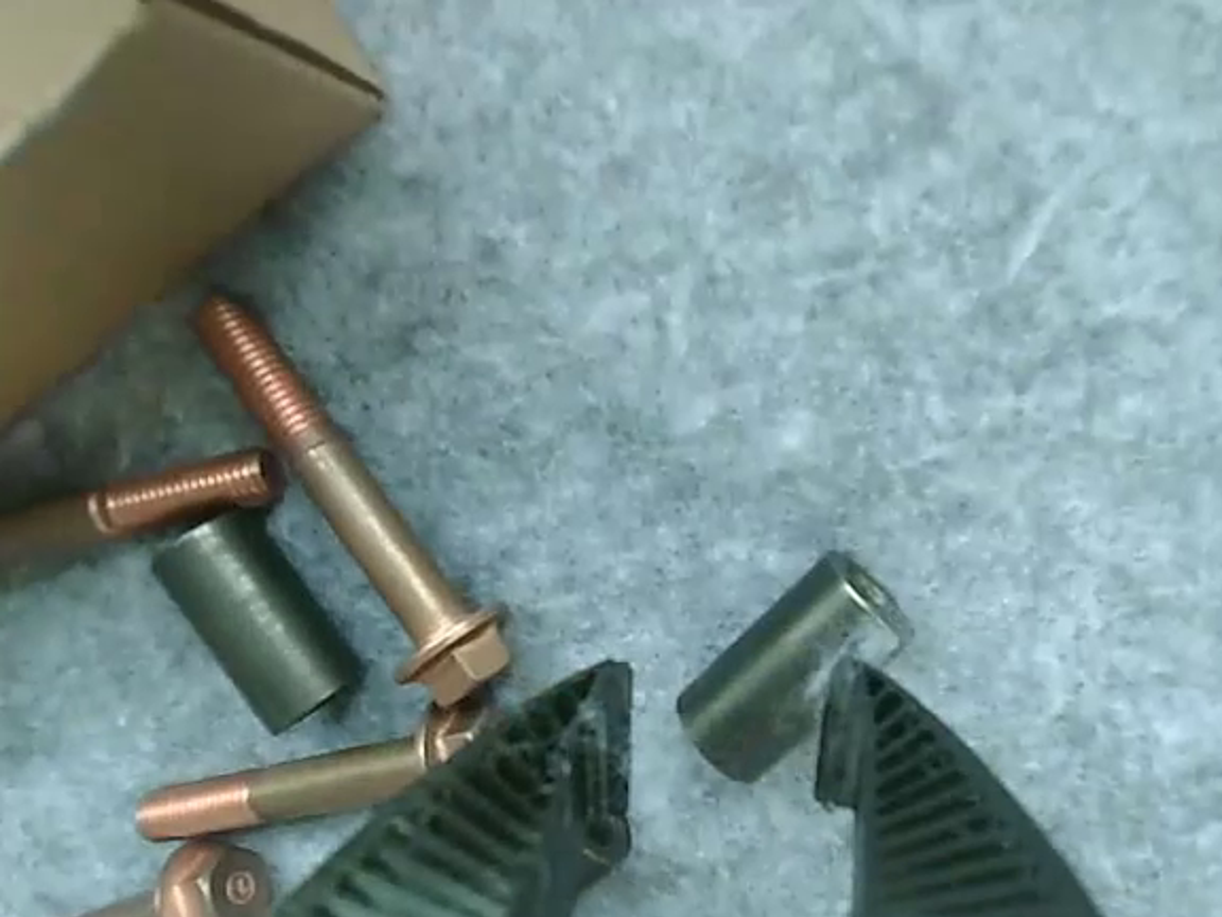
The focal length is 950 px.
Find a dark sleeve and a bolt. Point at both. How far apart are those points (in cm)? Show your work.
Dark sleeve: at (790, 665), depth ≈ 13.6 cm
Bolt: at (351, 499), depth ≈ 15.1 cm
Difference across the image ≈ 7.2 cm
Depth difference = 15.1 − 13.6 = 1.5 cm
Total distance = √(difference across the image² + depth difference²) = √(7.2² + 1.5²) = 7.4 cm
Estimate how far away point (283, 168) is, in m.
0.145
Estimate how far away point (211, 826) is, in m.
0.169
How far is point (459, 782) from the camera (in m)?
0.100
